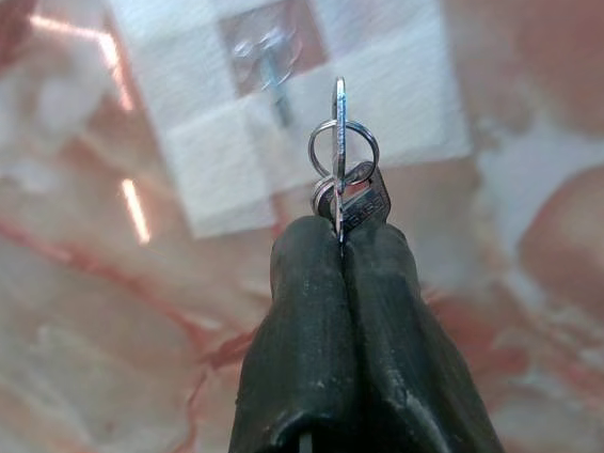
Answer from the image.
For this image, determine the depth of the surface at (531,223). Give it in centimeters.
14.2 cm
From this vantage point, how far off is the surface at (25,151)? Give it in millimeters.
171 mm
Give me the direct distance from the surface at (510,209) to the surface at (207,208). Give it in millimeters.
107 mm
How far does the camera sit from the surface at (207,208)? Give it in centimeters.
16.4 cm
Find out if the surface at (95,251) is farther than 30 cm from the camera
no
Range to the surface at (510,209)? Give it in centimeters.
14.2 cm
